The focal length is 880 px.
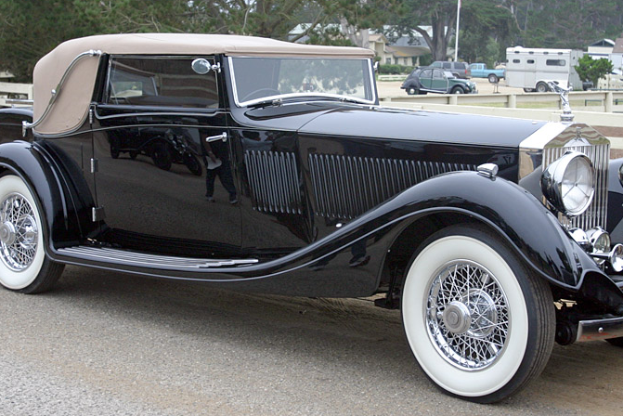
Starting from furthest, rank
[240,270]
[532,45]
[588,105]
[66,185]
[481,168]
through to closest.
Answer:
[532,45]
[588,105]
[66,185]
[240,270]
[481,168]

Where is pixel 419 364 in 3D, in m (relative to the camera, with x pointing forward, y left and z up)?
(4.21, -0.52, -0.75)

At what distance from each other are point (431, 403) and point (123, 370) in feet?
5.07

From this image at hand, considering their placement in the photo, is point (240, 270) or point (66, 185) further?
point (66, 185)

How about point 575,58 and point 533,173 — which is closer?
point 533,173

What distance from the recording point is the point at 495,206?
12.5 feet

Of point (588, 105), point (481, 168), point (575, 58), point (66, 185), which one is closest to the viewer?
point (481, 168)

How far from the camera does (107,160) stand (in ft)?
18.5

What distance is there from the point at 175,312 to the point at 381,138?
1883mm

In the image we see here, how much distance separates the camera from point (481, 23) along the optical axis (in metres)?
76.5

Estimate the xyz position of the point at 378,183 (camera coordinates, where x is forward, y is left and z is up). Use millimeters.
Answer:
(4595, -350, 129)

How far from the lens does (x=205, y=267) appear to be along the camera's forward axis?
492 cm

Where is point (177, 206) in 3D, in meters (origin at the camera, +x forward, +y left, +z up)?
(5.30, 0.80, 0.01)

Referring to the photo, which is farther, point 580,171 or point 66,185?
point 66,185

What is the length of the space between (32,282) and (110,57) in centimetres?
157

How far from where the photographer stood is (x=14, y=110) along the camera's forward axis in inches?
258

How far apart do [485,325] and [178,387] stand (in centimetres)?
146

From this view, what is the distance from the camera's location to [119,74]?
18.6 ft

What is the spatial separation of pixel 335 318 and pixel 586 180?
1.88 metres

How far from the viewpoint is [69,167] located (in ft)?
19.2

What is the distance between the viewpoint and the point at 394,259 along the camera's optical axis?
4417mm

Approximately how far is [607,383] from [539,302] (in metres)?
0.84

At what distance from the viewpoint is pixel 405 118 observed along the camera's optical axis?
15.5ft
